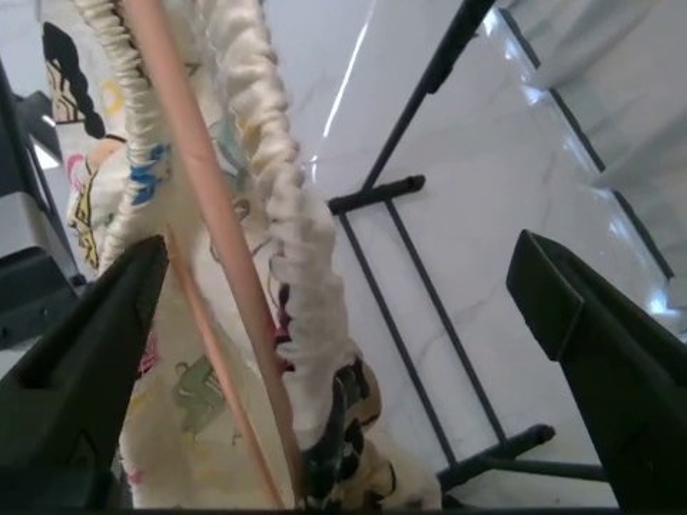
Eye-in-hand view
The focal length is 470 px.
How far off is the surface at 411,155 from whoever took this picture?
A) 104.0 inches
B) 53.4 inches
B
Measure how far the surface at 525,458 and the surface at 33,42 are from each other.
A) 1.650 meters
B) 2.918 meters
A
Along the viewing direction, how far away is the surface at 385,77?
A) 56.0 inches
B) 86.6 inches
A
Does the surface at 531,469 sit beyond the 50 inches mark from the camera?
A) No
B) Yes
A
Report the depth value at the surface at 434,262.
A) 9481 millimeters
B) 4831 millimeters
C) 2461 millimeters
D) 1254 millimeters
D
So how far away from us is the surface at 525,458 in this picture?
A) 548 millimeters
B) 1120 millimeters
B
